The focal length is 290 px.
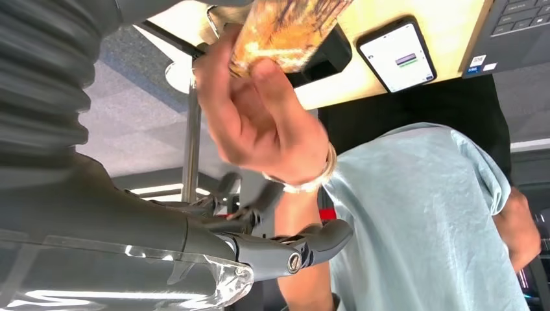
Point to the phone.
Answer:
(397,55)

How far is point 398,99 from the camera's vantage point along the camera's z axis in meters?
0.625

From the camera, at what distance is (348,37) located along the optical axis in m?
0.436

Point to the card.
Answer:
(285, 29)

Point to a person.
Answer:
(421,213)
